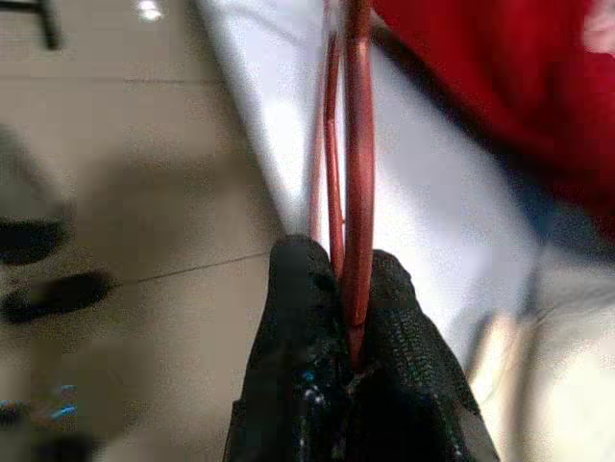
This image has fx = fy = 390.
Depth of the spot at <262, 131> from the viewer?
Estimated at 19.2 centimeters.
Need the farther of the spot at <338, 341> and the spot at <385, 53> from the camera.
The spot at <385, 53>, it's more distant.
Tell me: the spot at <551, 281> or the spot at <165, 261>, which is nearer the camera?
the spot at <551, 281>
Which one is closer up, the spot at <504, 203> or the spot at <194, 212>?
The spot at <504, 203> is nearer the lens.
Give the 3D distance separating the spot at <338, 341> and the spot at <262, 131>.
I get 14.6 centimeters.
